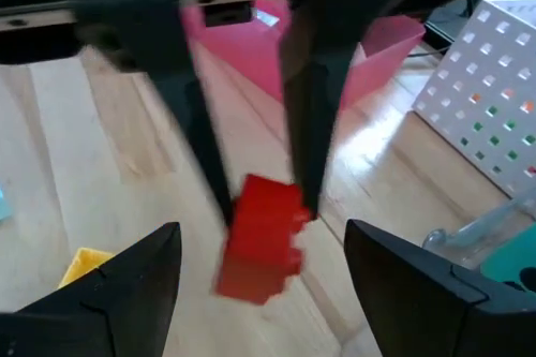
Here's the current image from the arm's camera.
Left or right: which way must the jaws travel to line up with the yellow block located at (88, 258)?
Left.

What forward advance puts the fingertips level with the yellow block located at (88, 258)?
7.2cm.

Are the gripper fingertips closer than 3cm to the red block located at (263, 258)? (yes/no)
Yes.

